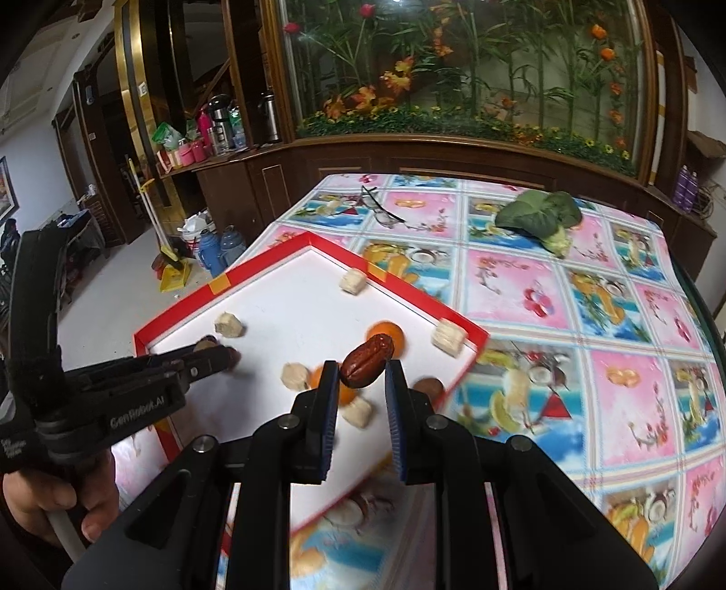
How far back from the lens is the point at (165, 460)? The scene depth at the point at (165, 460) is 16.3 cm.
The point at (526, 401) nearer to the lens than the point at (287, 204)? Answer yes or no. yes
How far is the point at (179, 190) from where the picture was taken? Along the camera's viewing axis, the point at (179, 190) is 149.5 cm out.
Say the depth of the point at (300, 461). The point at (300, 461) sits 6.5 cm from the camera.
Estimate the true distance between the point at (300, 461) and the point at (165, 460). The point at (300, 461) and the point at (165, 460) sit about 19.7 cm from each other.
Of the two, the point at (476, 491) and the point at (137, 199), which is closest to the camera? Out of the point at (476, 491) and the point at (137, 199), closest to the camera is the point at (476, 491).
how far apart the point at (476, 491) and the point at (137, 199) distance from the point at (476, 491) to the point at (137, 199) is roughly 380.6 cm
